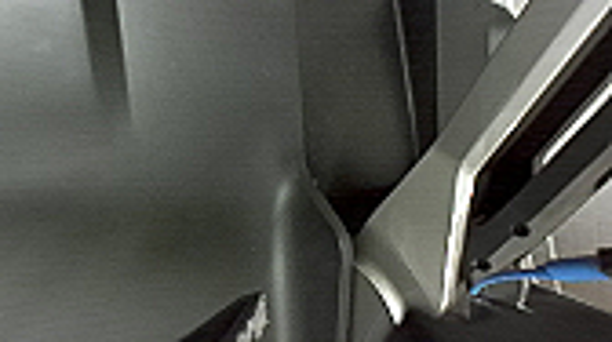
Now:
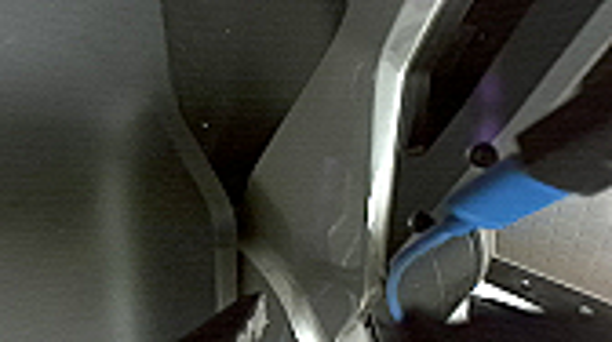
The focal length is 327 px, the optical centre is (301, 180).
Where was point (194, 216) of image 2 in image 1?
[327, 243]
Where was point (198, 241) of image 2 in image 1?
[329, 259]
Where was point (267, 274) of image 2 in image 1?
[372, 280]
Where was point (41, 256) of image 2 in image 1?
[242, 265]
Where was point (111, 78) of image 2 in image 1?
[278, 162]
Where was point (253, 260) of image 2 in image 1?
[361, 270]
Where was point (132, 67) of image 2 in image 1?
[288, 154]
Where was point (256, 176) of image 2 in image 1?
[363, 219]
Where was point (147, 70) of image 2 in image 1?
[295, 155]
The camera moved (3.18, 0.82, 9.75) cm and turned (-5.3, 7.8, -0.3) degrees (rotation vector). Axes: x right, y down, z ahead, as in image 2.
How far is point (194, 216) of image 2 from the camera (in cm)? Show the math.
In image 1: (327, 243)
Lens distortion: small
Corrected for the turn = (327, 243) rotated by (5.3, -7.8, 0.3) degrees = (282, 212)
Shift in x = 282 - 194 = 88 px
Pixels from centre = 282 - 301 = -19 px
Depth = (focal length * move right - pixels from centre * move ahead) / shift = (327 * 3.18 - (-19) * 9.75) / 88 = (1039.86 - (-185.25)) / 88 = 1225.11 / 88 = 13.9 cm
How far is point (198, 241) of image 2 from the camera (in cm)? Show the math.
In image 1: (329, 259)
Lens distortion: small
Corrected for the turn = (329, 259) rotated by (5.3, -7.8, 0.3) degrees = (284, 227)
Shift in x = 284 - 198 = 86 px
Pixels from centre = 284 - 301 = -17 px
Depth = (focal length * move right - pixels from centre * move ahead) / shift = (327 * 3.18 - (-17) * 9.75) / 86 = (1039.86 - (-165.75)) / 86 = 1205.61 / 86 = 14.0 cm
